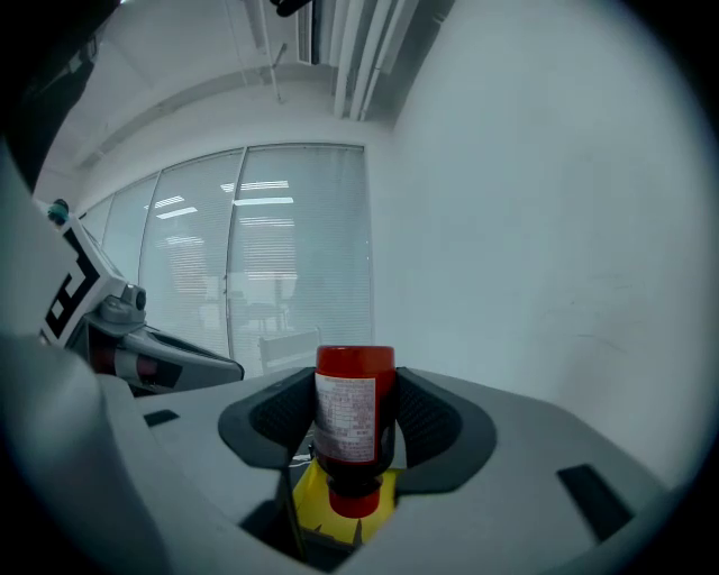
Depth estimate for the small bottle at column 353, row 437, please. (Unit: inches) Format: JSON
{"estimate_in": 2.6}
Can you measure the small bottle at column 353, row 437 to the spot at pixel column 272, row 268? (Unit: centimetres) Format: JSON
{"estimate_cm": 125.7}
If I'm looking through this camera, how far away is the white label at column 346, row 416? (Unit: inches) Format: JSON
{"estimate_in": 2.7}
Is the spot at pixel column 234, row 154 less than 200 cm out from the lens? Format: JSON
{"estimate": true}
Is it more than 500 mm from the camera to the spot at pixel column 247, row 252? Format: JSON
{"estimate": true}
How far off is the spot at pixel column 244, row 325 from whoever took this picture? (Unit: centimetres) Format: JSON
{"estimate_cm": 107.6}
